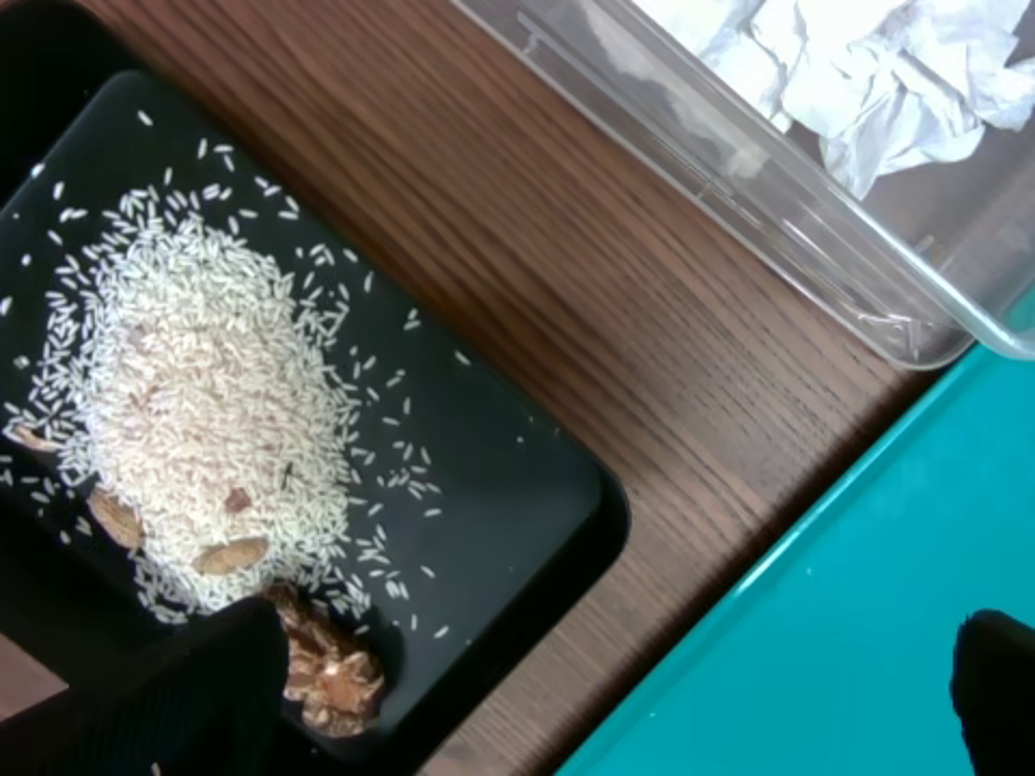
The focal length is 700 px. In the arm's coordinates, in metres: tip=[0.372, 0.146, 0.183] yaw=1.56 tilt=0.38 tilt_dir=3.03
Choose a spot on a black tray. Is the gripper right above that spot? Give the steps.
Black tray: pixel (44, 93)
Going straight down, the gripper lands at: (602, 437)
Error right in the picture ≈ -0.203 m
Error up in the picture ≈ 0.126 m
Picture right, in the arm's axes = (cos(yaw), sin(yaw)) = (cos(1.56), sin(1.56)) = (0.011, 1.000)
Picture up, in the arm's axes = (-sin(yaw), cos(yaw)) = (-1.000, 0.011)
Move = error right * picture right + error up * picture up = -0.203 * (0.011, 1.000) + 0.126 * (-1.000, 0.011) = (-0.128, -0.202) m
Goal = tip + move = (0.372, 0.146) + (-0.128, -0.202) = (0.244, -0.056) m
Length of the move = sqrt((-0.128)^2 + (-0.202)^2) = 0.239 m
Lined up (within 0.02 m)? 0.239 >= 0.02, so no
